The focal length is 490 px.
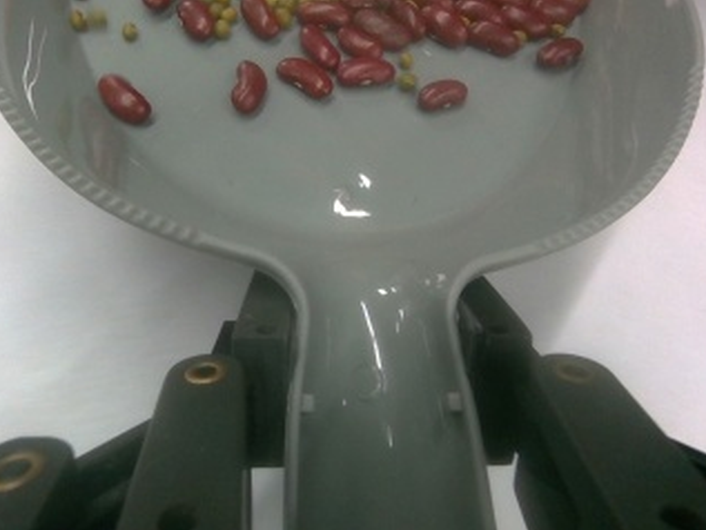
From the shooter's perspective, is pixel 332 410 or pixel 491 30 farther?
pixel 491 30

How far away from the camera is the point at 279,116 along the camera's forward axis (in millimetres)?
148

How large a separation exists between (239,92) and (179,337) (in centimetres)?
7.4

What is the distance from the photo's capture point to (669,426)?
14.8 cm

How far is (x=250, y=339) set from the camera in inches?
2.92

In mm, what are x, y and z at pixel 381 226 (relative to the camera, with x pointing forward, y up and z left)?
(131, 10, -7)

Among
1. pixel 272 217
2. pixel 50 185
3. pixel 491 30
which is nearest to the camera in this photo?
pixel 272 217

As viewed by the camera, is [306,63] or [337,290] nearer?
[337,290]

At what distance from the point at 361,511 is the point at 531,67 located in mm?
158

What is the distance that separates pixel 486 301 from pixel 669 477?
0.038 metres

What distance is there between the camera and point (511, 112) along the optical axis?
0.165 meters

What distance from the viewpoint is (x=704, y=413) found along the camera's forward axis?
5.96 inches

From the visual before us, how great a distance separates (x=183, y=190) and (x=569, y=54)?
13.7 cm

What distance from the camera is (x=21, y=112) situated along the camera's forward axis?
8.6 centimetres

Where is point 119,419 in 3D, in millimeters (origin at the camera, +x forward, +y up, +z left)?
(122, -41, 61)

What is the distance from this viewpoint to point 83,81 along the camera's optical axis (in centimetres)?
12.7

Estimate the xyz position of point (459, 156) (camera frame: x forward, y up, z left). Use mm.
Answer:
(153, 33, -33)

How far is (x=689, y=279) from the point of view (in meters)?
0.173

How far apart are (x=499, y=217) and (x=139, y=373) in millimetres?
105

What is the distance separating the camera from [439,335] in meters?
0.083

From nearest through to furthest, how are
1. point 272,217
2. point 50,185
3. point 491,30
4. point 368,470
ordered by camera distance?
point 368,470 → point 272,217 → point 50,185 → point 491,30

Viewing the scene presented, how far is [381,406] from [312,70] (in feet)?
0.376

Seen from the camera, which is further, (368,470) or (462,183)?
(462,183)
